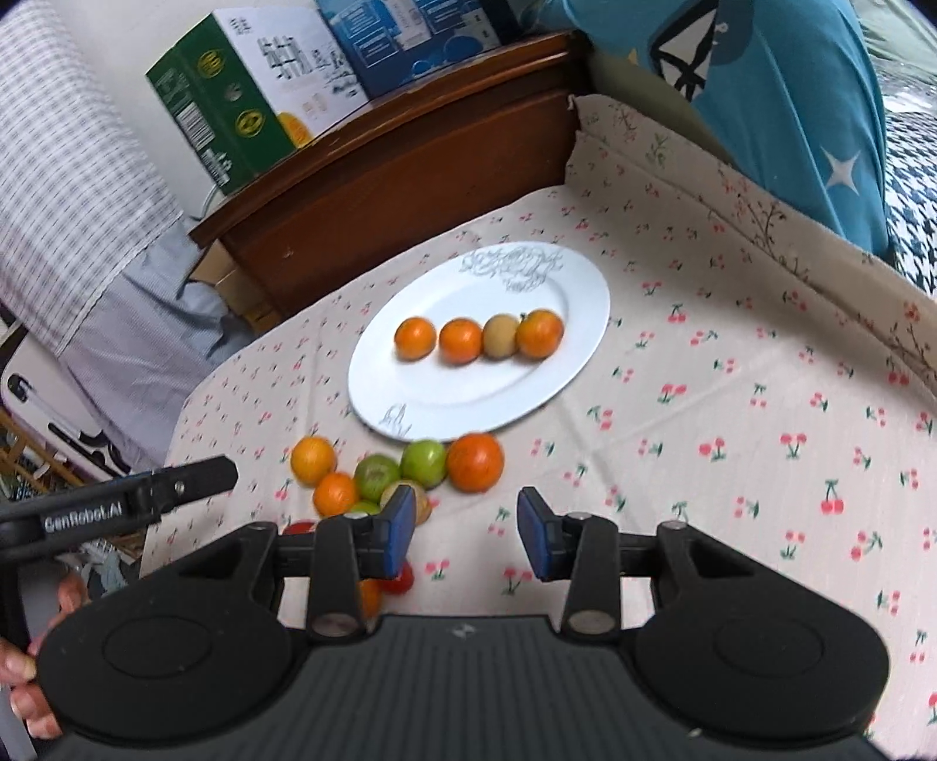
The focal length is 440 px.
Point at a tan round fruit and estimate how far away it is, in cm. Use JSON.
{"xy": [427, 511], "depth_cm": 23.2}
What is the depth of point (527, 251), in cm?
35.2
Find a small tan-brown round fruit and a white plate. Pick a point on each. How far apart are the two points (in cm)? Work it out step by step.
Small tan-brown round fruit: at (499, 336), depth ≈ 28.0 cm
White plate: at (427, 397), depth ≈ 29.7 cm
Difference in the image plane ≈ 6.2 cm
Depth difference = 29.7 - 28.0 = 1.7 cm
Total distance = √(difference in the image plane² + depth difference²) = √(6.2² + 1.7²) = 6.4 cm
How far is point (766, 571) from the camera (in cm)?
6.1
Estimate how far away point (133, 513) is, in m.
0.140
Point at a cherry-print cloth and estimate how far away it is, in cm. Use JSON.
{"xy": [753, 397], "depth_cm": 19.3}
